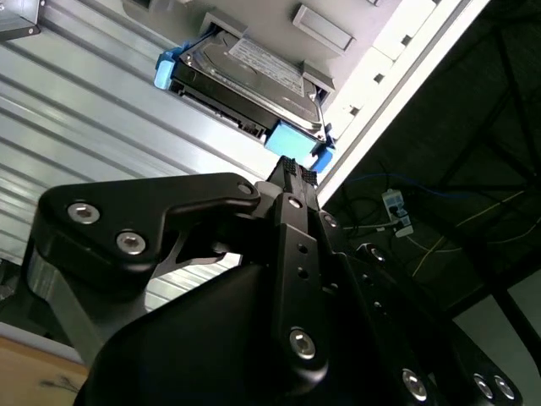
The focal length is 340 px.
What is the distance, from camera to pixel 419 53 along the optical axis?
1.042ft

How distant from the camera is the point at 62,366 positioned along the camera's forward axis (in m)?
0.993

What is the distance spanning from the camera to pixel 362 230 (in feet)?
4.795

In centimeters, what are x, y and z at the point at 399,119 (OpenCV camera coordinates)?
(46.3, -29.0, 118.7)

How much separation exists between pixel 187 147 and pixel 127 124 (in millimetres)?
71

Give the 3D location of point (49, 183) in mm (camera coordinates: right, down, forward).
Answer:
(-283, -23, 426)

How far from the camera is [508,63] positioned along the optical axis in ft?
3.440

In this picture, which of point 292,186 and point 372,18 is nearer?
point 292,186

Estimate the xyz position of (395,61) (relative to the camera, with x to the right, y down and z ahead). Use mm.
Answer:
(122, -136, 322)

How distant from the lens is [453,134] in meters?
1.194

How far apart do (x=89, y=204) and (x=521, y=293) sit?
68.27 inches

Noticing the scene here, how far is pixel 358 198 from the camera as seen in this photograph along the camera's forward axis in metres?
1.378

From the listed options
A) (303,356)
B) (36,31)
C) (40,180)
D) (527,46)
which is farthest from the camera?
(527,46)

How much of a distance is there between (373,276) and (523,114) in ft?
4.323

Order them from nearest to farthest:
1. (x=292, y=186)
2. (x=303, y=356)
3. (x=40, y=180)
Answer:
(x=303, y=356) < (x=292, y=186) < (x=40, y=180)

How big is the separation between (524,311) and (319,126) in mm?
1574

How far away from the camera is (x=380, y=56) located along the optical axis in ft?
1.051

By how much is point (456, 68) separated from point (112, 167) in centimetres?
111.8

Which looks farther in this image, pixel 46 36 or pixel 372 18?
pixel 46 36

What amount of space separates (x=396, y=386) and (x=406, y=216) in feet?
4.629

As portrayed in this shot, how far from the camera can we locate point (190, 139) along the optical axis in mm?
381

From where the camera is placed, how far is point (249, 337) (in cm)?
6.9

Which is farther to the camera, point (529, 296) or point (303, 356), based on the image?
point (529, 296)
